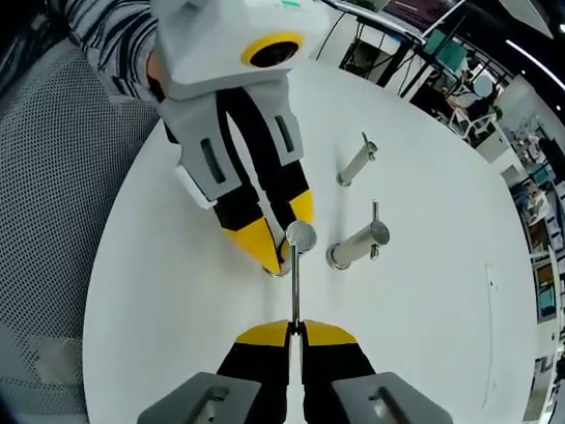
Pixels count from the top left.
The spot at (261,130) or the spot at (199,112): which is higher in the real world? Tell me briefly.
The spot at (199,112) is higher.
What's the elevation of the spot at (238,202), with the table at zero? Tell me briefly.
It's 7.0 centimeters up.
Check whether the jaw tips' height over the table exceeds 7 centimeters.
No
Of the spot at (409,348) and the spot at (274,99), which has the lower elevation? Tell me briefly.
The spot at (409,348) is lower.
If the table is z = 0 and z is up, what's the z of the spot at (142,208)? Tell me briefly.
It's 0.0 centimeters up.
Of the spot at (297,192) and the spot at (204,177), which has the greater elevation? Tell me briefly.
The spot at (204,177) is higher.
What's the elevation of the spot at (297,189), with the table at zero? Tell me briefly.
It's 6.1 centimeters up.
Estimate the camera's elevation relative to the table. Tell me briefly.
It's 17.9 centimeters up.
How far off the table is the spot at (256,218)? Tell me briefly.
Its height is 6.3 centimeters.
